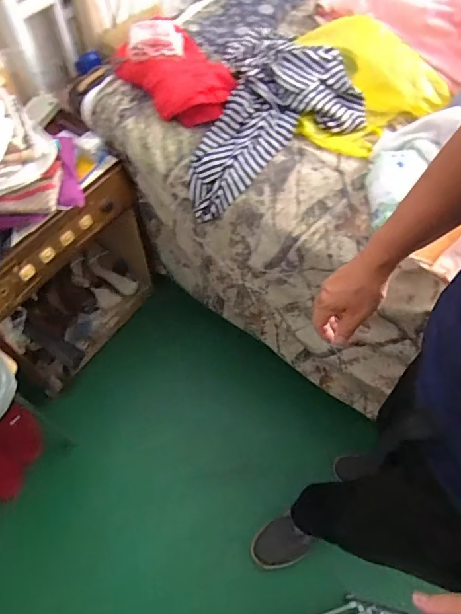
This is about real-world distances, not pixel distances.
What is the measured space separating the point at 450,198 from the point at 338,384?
867 millimetres

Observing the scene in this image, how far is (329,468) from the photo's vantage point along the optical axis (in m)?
1.341

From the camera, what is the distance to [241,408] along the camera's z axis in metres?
1.441

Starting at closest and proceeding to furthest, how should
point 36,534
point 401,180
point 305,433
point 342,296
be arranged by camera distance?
point 342,296 < point 401,180 < point 36,534 < point 305,433

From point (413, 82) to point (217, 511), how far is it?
121.0 cm

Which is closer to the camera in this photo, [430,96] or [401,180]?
[401,180]

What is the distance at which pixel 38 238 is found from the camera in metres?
0.979

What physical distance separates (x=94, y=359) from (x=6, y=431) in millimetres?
325

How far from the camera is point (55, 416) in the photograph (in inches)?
51.17

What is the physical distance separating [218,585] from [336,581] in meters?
0.308

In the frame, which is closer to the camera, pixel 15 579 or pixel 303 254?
pixel 303 254

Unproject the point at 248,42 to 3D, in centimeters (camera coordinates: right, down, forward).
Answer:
(4.6, -68.2, 112.4)

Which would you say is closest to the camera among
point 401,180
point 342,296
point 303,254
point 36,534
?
point 342,296

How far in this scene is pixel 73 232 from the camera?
1045mm

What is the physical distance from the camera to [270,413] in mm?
1436

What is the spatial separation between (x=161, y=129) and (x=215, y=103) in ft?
0.449

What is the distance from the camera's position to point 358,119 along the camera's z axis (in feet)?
3.289

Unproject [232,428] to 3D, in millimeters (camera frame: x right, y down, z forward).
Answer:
(4, 375, 1412)

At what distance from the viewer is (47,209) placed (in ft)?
3.057

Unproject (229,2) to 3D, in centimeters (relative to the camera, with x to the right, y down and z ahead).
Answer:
(-0.2, -87.8, 124.7)

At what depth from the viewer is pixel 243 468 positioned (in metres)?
1.359

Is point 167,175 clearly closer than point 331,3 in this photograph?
Yes

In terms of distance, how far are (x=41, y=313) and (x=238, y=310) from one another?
2.121ft
